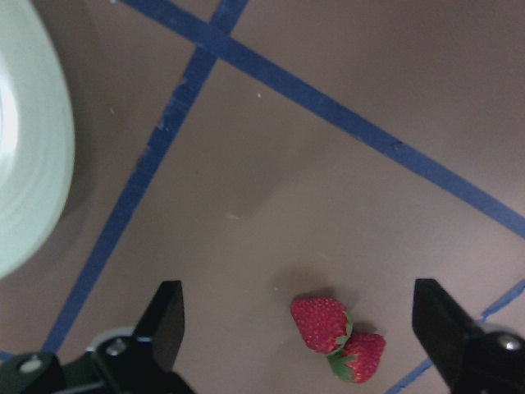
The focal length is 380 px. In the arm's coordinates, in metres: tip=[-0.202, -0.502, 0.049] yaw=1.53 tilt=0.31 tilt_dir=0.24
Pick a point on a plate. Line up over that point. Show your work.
Plate: at (37, 133)
Where the gripper would land: (283, 220)
Gap right in the picture ≈ -0.103 m
Gap up in the picture ≈ 0.059 m
Picture right, in the arm's axes = (cos(yaw), sin(yaw)) = (cos(1.53), sin(1.53)) = (0.041, 0.999)
Picture up, in the arm's axes = (-sin(yaw), cos(yaw)) = (-0.999, 0.041)
Move = gap right · picture right + gap up · picture up = -0.103 · (0.041, 0.999) + 0.059 · (-0.999, 0.041) = (-0.063, -0.100) m
New position = tip + move = (-0.202, -0.502) + (-0.063, -0.100) = (-0.265, -0.602) m
Distance to move = √((-0.063)² + (-0.100)²) = 0.118 m
Lined up already (within 0.02 m)? 0.118 ≥ 0.02, so no
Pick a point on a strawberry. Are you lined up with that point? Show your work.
Strawberry: at (323, 320)
Where the gripper would land: (283, 220)
Gap right in the picture ≈ 0.020 m
Gap up in the picture ≈ -0.056 m
Picture right, in the arm's axes = (cos(yaw), sin(yaw)) = (cos(1.53), sin(1.53)) = (0.041, 0.999)
Picture up, in the arm's axes = (-sin(yaw), cos(yaw)) = (-0.999, 0.041)
Move = gap right · picture right + gap up · picture up = 0.020 · (0.041, 0.999) + (-0.056) · (-0.999, 0.041) = (0.057, 0.018) m
New position = tip + move = (-0.202, -0.502) + (0.057, 0.018) = (-0.145, -0.484) m
Distance to move = √(0.057² + 0.018²) = 0.060 m
Lined up (within 0.02 m)? 0.060 ≥ 0.02, so no
